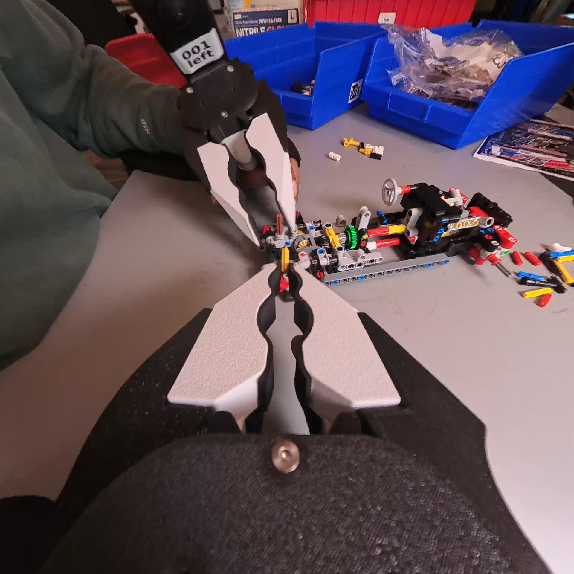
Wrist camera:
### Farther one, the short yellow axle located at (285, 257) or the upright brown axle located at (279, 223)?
the upright brown axle

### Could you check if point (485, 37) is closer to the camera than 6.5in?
no

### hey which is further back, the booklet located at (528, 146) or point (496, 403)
the booklet located at (528, 146)

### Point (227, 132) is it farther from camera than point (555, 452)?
yes

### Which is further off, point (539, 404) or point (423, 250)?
point (423, 250)

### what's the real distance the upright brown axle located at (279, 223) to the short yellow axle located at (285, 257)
2.3in

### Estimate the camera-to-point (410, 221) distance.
8.4in

